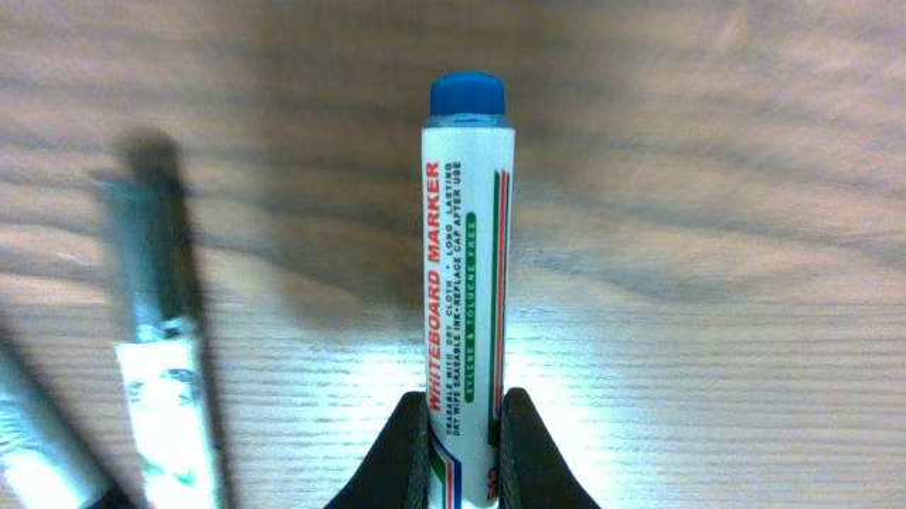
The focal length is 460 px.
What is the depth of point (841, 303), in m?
0.122
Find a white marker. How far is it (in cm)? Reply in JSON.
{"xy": [467, 133], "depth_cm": 7.1}
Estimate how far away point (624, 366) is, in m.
0.125
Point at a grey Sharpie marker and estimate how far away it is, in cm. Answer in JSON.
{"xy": [58, 480], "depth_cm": 11.5}
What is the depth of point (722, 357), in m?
0.125
